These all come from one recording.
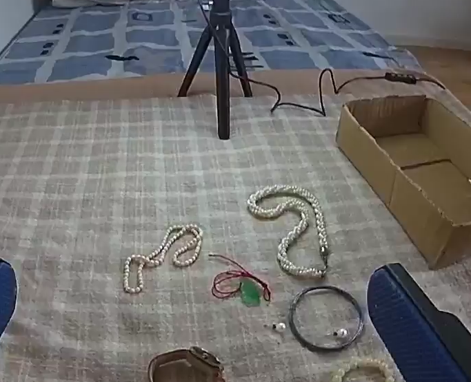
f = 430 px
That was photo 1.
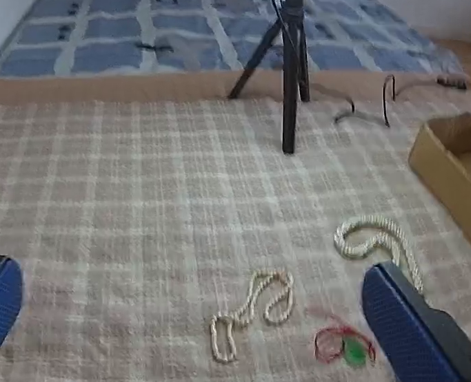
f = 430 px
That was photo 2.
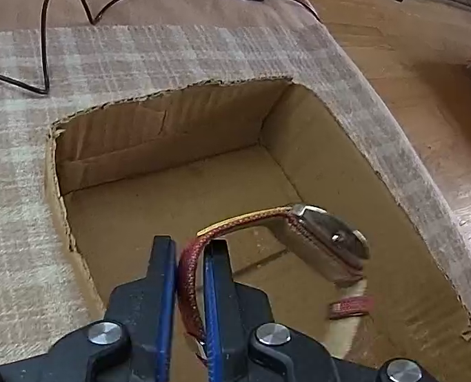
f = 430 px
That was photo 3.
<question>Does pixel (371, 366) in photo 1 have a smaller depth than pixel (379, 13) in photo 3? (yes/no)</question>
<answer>yes</answer>
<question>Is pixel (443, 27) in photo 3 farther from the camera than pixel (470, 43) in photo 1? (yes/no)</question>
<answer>no</answer>
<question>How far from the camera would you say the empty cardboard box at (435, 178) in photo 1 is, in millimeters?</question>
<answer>541 mm</answer>
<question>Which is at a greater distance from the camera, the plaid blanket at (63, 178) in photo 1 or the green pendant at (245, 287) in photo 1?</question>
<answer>the plaid blanket</answer>
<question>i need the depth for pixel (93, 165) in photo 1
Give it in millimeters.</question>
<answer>524 mm</answer>
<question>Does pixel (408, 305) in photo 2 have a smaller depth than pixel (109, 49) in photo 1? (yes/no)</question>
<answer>yes</answer>
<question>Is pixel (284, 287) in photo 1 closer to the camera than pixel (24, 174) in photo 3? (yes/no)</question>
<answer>no</answer>
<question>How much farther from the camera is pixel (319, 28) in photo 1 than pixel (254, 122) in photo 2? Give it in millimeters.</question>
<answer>530 mm</answer>
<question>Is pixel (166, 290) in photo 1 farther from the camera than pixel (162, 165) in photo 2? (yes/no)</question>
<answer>no</answer>
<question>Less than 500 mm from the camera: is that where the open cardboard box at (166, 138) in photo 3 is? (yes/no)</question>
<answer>yes</answer>
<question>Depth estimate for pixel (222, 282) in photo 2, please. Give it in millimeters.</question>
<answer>376 mm</answer>
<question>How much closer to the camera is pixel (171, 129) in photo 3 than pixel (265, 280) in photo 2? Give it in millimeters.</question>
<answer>140 mm</answer>
